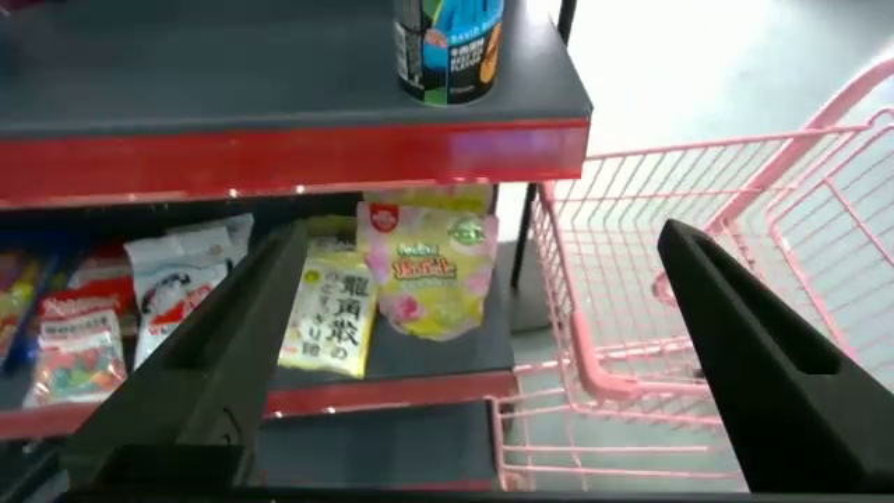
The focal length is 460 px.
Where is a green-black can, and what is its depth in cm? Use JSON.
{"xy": [447, 48], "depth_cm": 25.6}
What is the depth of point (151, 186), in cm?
28.8
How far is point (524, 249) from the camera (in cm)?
122.3
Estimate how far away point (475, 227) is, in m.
0.538
